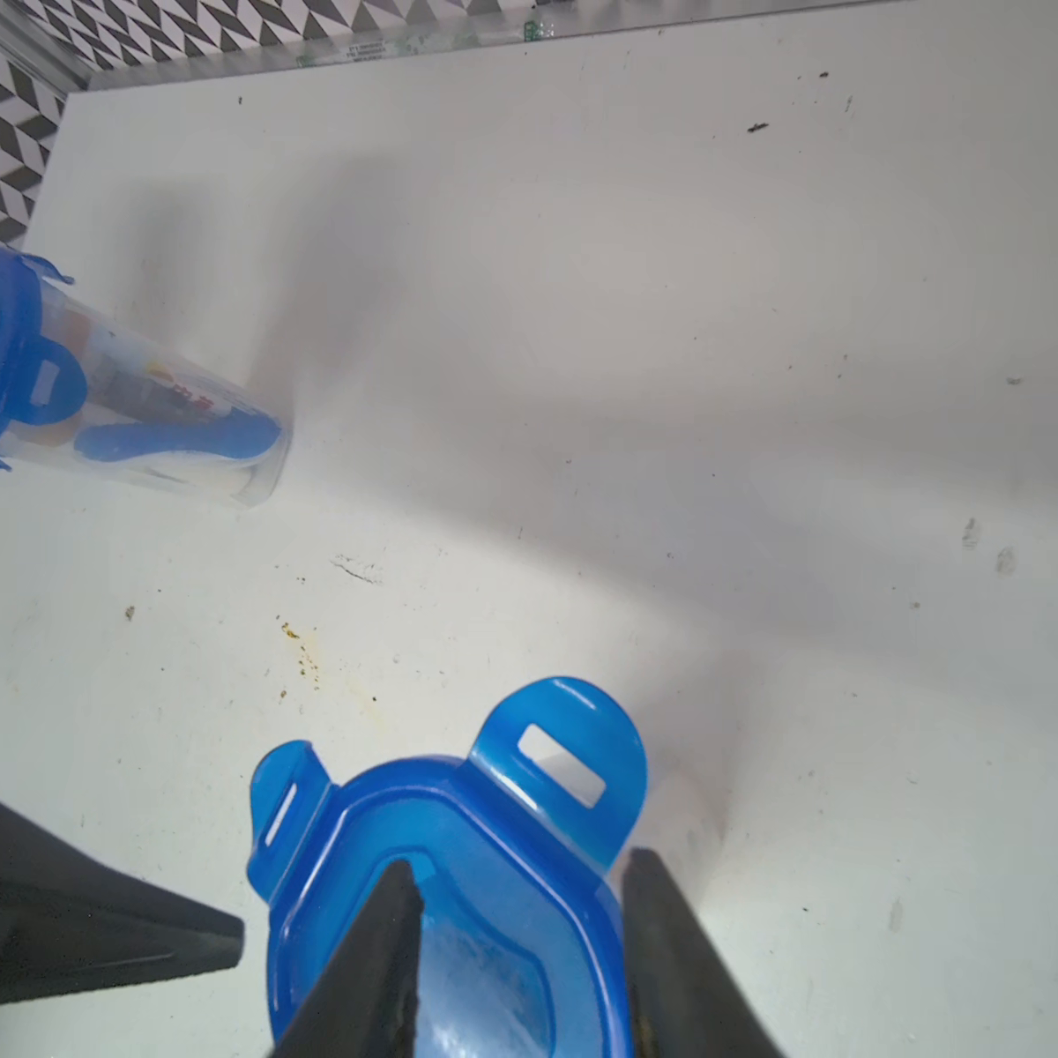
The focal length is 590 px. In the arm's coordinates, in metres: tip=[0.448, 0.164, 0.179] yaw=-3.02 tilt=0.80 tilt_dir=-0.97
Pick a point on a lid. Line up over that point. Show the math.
Lid: pixel (473, 870)
Spot straight below the gripper: (525, 869)
Offset right in the image ≈ -0.011 m
Offset up in the image ≈ -0.002 m
Image right, in the arm's axes = (cos(yaw), sin(yaw)) = (cos(-3.02), sin(-3.02)) = (-0.993, -0.121)
Image up, in the arm's axes = (-sin(yaw), cos(yaw)) = (0.121, -0.993)
Move = offset right · image right + offset up · image up = -0.011 · (-0.993, -0.121) + (-0.002) · (0.121, -0.993) = (0.011, 0.003) m
Goal = tip + move = (0.448, 0.164) + (0.011, 0.003) = (0.459, 0.167) m
Distance to move = √(0.011² + 0.003²) = 0.011 m
Already lined up (within 0.02 m)? 0.011 < 0.02, so yes
